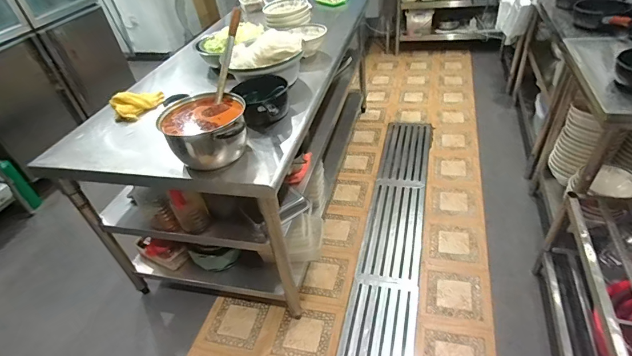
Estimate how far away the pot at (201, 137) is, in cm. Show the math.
Opposite edges: (156, 127), (246, 127)
Real span: about 27.3 cm
Apparent span = 246 - 156 = 90 px
Focal length: about 370 px
Distance from the camera = focal length * real span / apparent span = 370 * 27.3 / 90 = 112.2 cm
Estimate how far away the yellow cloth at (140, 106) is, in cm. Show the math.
Opposite edges: (108, 101), (163, 102)
Real span: about 20.8 cm
Apparent span = sqrt((163 - 108)^2 + (102 - 101)^2) = 55 px
Distance from the camera = focal length * real span / apparent span = 370 * 20.8 / 55 = 139.9 cm
